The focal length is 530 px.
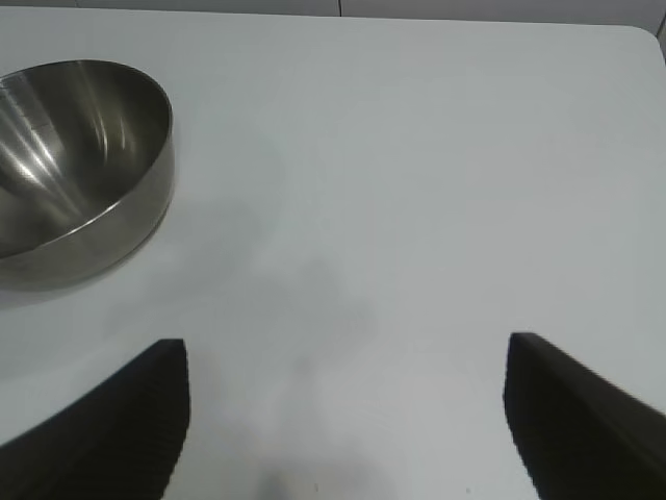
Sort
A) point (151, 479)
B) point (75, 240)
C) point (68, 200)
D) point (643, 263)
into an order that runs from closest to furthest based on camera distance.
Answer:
point (151, 479) → point (75, 240) → point (643, 263) → point (68, 200)

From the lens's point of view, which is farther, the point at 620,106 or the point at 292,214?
the point at 620,106

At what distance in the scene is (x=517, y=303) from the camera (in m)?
0.391

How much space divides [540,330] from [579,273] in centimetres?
6.4

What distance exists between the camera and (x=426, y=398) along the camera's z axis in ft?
1.132

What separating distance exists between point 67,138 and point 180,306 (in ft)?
0.730

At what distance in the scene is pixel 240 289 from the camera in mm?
408

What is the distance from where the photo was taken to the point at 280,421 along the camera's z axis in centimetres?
33.9

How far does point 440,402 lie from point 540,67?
420 mm

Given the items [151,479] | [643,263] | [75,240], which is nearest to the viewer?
[151,479]

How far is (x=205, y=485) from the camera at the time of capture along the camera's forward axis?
0.315 metres

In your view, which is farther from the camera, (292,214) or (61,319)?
(292,214)

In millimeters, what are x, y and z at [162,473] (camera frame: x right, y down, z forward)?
(-34, 47, 107)

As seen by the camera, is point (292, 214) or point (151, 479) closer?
point (151, 479)

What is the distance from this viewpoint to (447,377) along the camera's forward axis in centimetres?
35.4

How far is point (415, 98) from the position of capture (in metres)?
0.565

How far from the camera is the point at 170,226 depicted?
45.4 cm

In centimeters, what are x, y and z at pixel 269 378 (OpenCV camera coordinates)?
(-4.5, 9.4, 35.8)

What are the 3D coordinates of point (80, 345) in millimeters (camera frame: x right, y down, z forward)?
(-181, 76, 381)

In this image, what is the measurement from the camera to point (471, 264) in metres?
0.416

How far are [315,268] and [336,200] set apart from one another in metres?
0.078

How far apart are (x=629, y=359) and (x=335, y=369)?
19.5 centimetres
